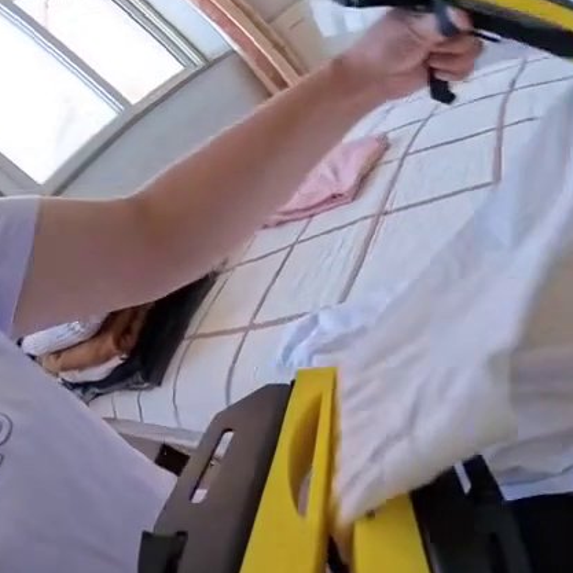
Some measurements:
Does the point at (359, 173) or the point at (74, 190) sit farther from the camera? the point at (74, 190)
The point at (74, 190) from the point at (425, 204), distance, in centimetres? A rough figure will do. approximately 146 centimeters
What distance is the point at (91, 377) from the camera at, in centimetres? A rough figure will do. approximately 81 centimeters
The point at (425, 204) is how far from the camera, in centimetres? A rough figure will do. approximately 54 centimeters
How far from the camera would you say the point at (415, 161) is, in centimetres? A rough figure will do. approximately 68 centimeters
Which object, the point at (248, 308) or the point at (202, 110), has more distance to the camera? the point at (202, 110)
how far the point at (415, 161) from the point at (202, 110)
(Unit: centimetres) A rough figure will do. approximately 161 centimeters
